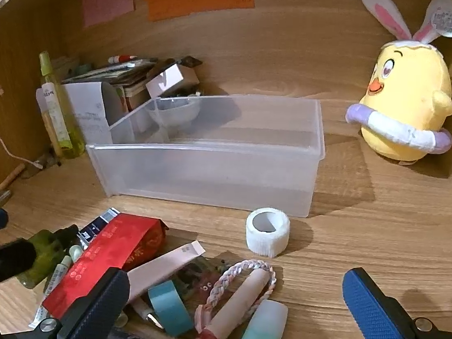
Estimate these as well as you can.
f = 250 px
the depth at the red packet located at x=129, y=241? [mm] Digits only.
201
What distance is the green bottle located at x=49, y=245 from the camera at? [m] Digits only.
0.206
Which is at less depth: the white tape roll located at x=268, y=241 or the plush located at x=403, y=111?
white tape roll
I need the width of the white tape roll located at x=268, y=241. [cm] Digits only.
3.6
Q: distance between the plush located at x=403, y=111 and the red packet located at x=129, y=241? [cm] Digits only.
32.7
